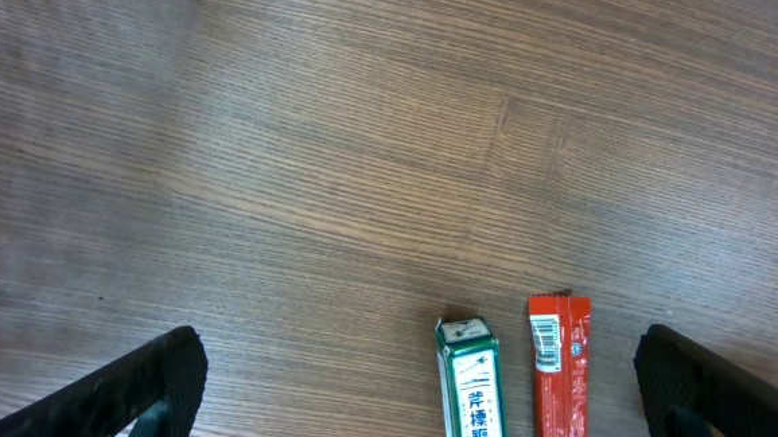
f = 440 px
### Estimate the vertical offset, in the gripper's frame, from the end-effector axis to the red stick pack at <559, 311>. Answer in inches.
3.8 in down

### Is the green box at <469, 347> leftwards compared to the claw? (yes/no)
No

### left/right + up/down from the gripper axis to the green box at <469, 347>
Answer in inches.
0.9 in right, 3.7 in down

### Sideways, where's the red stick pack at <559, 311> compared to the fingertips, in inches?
3.0 in right

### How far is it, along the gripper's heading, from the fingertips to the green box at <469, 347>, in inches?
3.7 in

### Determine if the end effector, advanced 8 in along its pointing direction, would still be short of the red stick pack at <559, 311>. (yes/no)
No

